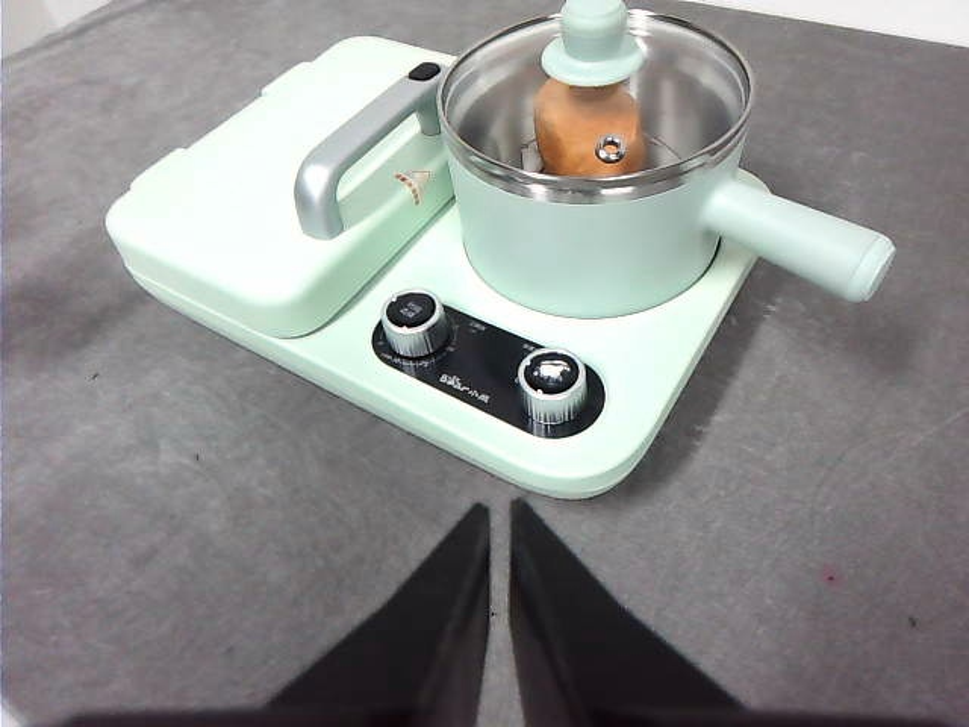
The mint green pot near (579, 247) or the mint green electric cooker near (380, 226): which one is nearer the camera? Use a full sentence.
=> Looking at the mint green pot near (579, 247) and the mint green electric cooker near (380, 226), the camera sits closer to the mint green pot.
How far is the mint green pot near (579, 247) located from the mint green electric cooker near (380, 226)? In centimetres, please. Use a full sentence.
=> The distance from the mint green pot near (579, 247) to the mint green electric cooker near (380, 226) is 12.7 cm.
